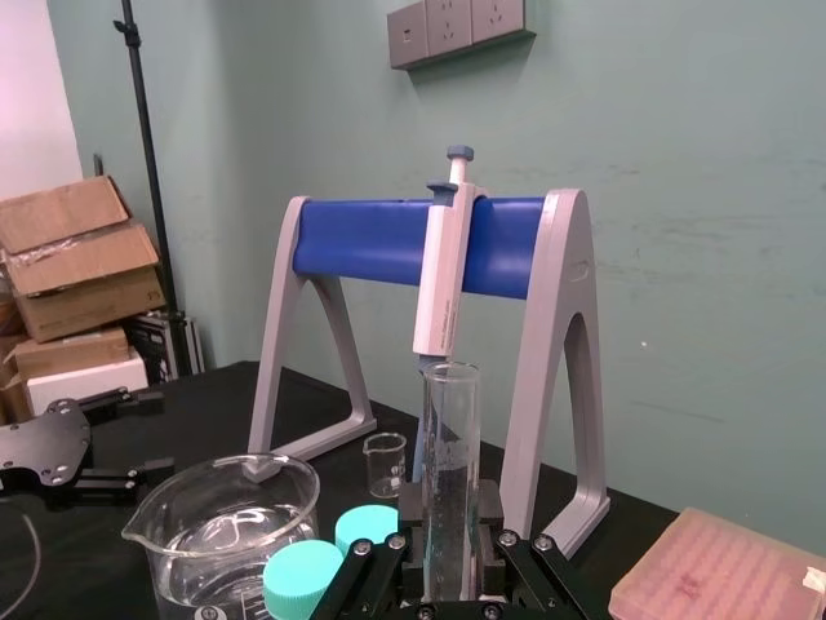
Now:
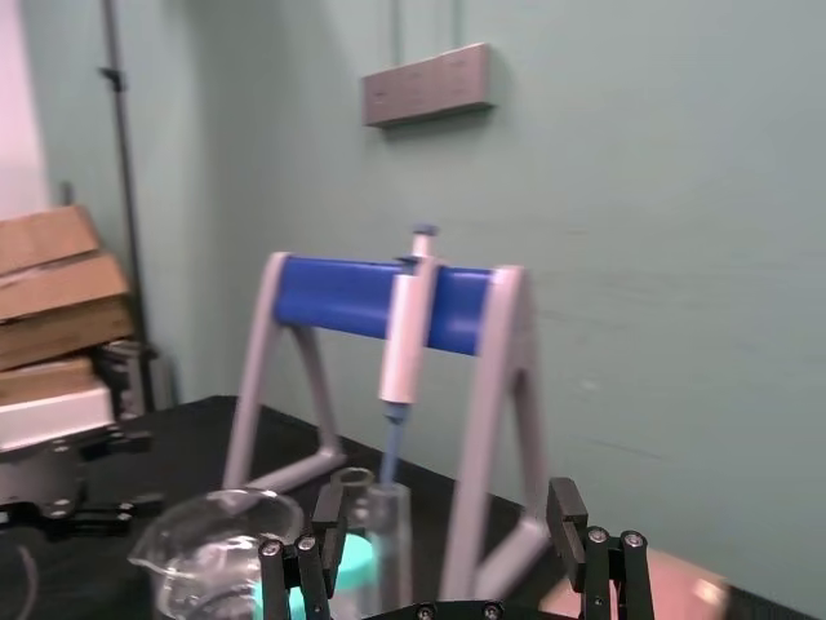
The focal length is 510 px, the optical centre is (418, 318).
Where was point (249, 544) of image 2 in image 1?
[263, 516]
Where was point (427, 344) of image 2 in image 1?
[466, 287]
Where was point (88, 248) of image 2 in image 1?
[119, 219]
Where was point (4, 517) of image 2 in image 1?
[0, 484]
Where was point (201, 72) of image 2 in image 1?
[220, 27]
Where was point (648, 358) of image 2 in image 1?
[713, 312]
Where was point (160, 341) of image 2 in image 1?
[192, 310]
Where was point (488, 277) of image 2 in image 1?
[537, 204]
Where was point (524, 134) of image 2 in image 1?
[569, 64]
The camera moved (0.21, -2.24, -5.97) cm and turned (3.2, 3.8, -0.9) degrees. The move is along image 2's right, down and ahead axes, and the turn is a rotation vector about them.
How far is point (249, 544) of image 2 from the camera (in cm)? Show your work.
In image 1: (263, 516)
Lens distortion: small
Corrected for the turn = (263, 516) rotated by (-3.2, -3.8, 0.9) degrees = (217, 552)
Disparity in x = 217 - 249 = -32 px
Pixels from centre = 217 - 418 = -201 px
Depth = (focal length * move right - pixels from centre * move ahead) / disparity = (510 * 0.21 - (-201) * (-5.97)) / (-32) = (107.1 - 1199.97) / (-32) = -1092.87 / (-32) = 34.2 cm
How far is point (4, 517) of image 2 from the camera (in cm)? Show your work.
In image 1: (0, 484)
Lens distortion: small
Corrected for the turn = (0, 484) rotated by (-3.2, -3.8, 0.9) degrees = (-73, 520)
Disparity in x = -73 - 4 = -77 px
Pixels from centre = -73 - 418 = -491 px
Depth = (focal length * move right - pixels from centre * move ahead) / disparity = (510 * 0.21 - (-491) * (-5.97)) / (-77) = (107.1 - 2931.27) / (-77) = -2824.17 / (-77) = 36.7 cm
